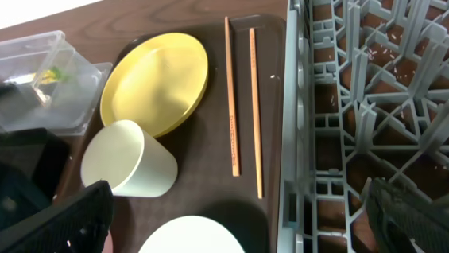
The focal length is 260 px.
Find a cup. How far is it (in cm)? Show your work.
Position in the image: (128, 160)
Edges: (88, 147), (176, 174)
Size in the image = √((176 - 88)² + (174 - 147)²) = 92 px
Actual size ≈ 10.1 cm
Distance = focal length · actual size / size in the image = 260 · 10.1 / 92 = 28.5 cm
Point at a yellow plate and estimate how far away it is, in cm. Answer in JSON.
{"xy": [156, 84], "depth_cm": 40.1}
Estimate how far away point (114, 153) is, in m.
0.28
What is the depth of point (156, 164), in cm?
27.1
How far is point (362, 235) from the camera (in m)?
0.22
